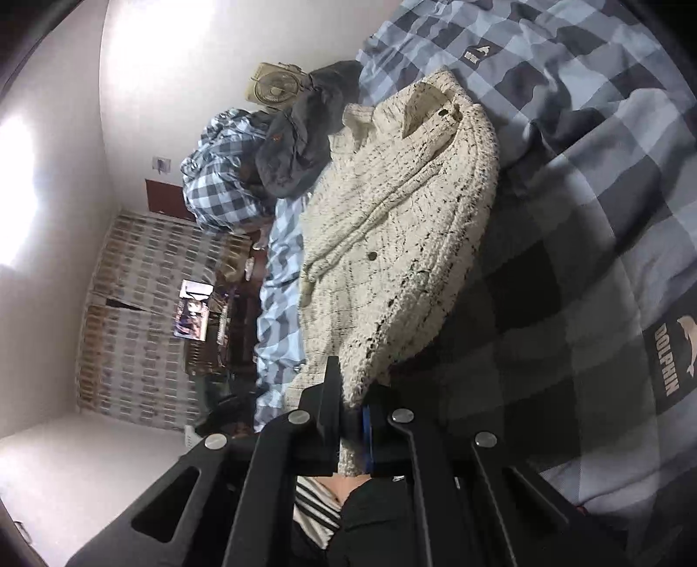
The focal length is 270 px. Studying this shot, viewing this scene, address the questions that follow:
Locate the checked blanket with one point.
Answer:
[588,196]

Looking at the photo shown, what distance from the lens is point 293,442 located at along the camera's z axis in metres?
0.072

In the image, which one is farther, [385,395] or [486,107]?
[486,107]

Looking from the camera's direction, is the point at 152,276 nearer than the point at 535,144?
No

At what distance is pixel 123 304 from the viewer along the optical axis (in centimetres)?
177.3

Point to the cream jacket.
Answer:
[405, 227]

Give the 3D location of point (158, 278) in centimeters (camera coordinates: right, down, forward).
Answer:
(-183.5, -11.2, 205.8)

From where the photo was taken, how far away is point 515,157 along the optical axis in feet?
0.629

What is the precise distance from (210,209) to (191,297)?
76.5 centimetres

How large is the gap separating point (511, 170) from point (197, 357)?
2.503m

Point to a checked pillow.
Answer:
(222, 183)

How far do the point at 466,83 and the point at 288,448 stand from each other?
409 millimetres

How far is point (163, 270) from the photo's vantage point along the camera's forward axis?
210.6 cm

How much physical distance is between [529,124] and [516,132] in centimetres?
1.8

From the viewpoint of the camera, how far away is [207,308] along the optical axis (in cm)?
179.0

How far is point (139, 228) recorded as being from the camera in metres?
2.040

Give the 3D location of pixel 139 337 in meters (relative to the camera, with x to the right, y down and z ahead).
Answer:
(-1.886, 0.425, 1.792)

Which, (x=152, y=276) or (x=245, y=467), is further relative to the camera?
(x=152, y=276)

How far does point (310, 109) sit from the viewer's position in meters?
0.563

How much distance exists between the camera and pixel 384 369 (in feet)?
0.349
